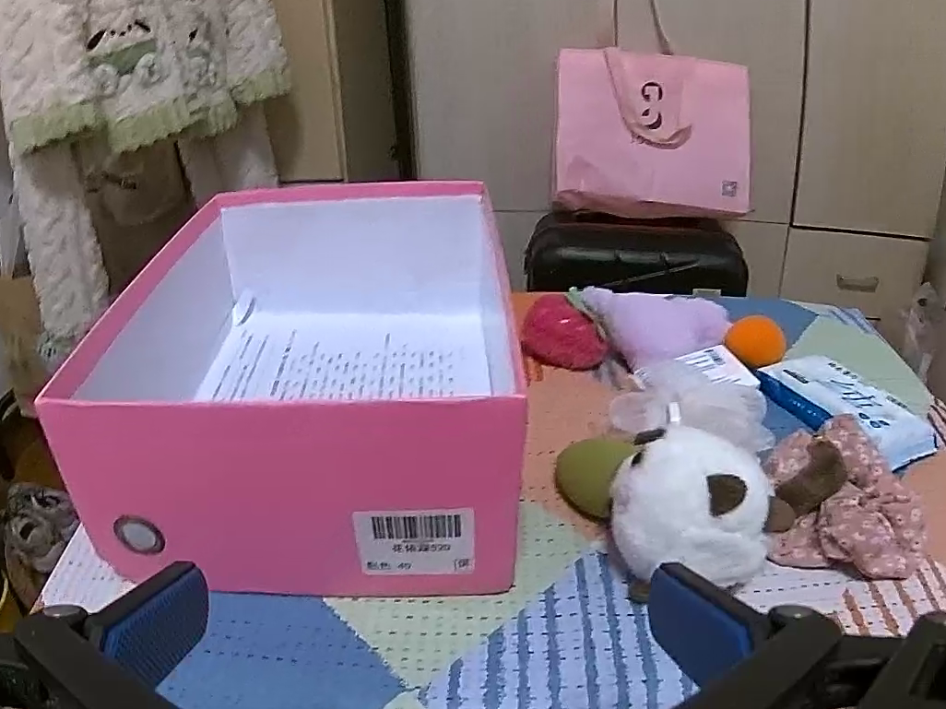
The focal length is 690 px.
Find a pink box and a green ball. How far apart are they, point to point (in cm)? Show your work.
Pink box: pixel (298, 407), depth ~ 24.8 cm
Green ball: pixel (589, 465), depth ~ 33.7 cm
Gap in the image plane ~ 13.2 cm
Depth gap = 33.7 - 24.8 = 8.9 cm
Distance = sqrt(gap in the image plane**2 + depth gap**2) = sqrt(13.2**2 + 8.9**2) = 15.9 cm
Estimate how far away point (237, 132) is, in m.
1.169
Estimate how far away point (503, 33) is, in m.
1.003
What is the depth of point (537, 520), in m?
0.342
